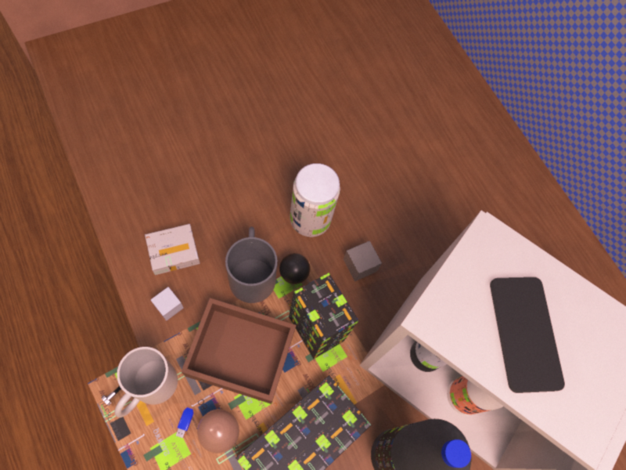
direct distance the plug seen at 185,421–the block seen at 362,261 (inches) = 16.1
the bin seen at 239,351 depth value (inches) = 37.6
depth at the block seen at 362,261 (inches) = 39.1
